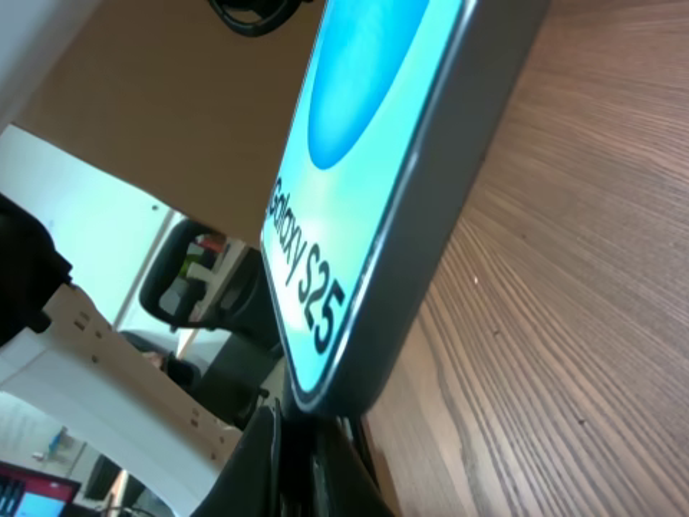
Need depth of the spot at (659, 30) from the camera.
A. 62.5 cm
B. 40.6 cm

B

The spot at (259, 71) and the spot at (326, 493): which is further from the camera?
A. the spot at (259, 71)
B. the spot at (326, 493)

A

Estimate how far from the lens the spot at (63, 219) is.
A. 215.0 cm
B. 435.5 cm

A

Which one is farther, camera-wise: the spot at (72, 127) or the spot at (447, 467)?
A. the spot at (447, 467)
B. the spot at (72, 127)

B

